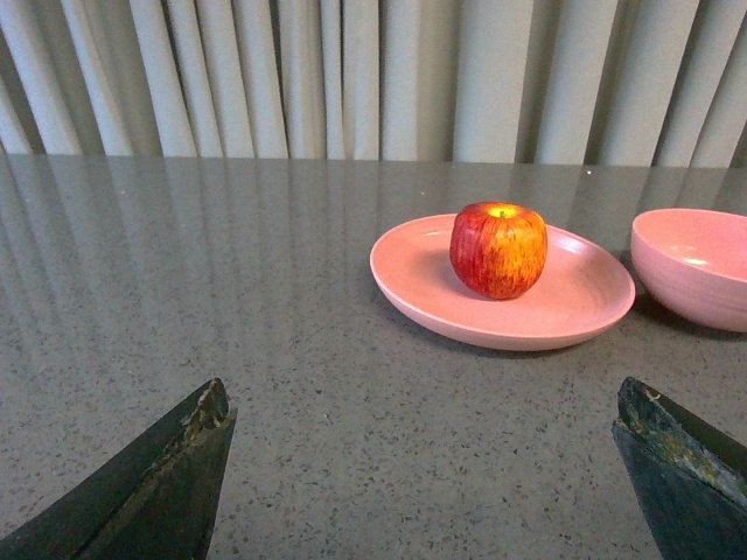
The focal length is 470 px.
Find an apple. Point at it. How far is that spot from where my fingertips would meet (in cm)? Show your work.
Where the fingertips would meet: pixel (414, 384), depth ≈ 10.2 cm
Apple: pixel (498, 247), depth ≈ 31.6 cm
Forward = object depth − fingertip depth = 31.6 − 10.2 = 21.4 cm
Right of the fingertips ≈ 7.6 cm
Down from the fingertips ≈ -4.8 cm
Total distance = √(forward² + right² + down²) = √(21.4² + 7.6² + (-4.8)²) = 23.2 cm
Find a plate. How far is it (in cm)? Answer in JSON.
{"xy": [420, 293], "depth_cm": 35.5}
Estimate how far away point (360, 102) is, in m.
0.67
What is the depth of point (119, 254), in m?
0.42
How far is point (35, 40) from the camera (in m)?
0.63
